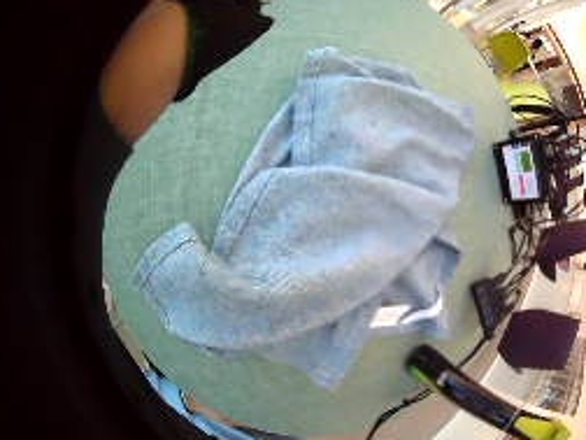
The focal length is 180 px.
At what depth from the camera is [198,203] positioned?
15.3 centimetres

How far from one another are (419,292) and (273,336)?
0.156 m

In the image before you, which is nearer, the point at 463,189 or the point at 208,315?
the point at 208,315

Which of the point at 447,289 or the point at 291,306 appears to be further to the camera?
the point at 447,289

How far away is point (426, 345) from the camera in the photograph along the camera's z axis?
170 millimetres

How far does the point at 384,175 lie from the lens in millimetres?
131

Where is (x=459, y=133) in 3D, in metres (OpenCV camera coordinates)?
(0.201, -0.110, 0.137)

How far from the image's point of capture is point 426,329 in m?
0.159

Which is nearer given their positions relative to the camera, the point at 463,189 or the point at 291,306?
the point at 291,306

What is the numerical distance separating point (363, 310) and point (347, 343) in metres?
0.039

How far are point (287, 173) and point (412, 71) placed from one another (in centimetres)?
23.7

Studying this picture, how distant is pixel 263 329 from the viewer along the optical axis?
123mm

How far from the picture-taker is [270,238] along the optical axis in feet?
0.435

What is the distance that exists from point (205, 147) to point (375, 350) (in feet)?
0.936

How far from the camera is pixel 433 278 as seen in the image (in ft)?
0.537

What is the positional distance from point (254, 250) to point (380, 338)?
17.8cm

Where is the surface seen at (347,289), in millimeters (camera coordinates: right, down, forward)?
(39, 54, 126)

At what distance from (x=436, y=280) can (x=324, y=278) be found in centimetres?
16.2

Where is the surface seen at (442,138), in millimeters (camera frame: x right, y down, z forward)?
(165, -94, 137)

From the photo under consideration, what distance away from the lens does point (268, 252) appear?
13.1 centimetres

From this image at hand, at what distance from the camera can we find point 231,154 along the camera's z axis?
5.93 inches
